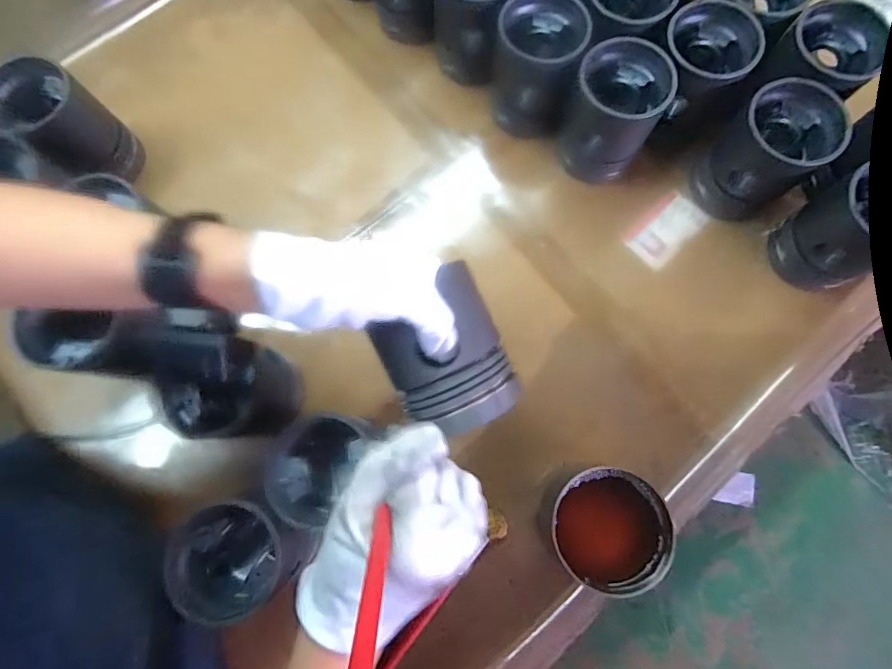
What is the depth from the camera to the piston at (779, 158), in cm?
46.0
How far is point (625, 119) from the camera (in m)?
0.430
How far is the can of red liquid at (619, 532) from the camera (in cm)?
39.9
